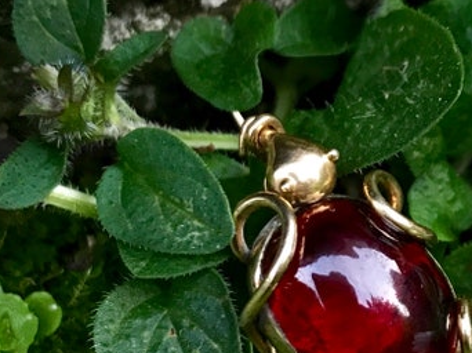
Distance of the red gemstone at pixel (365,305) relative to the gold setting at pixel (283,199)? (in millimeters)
13 mm
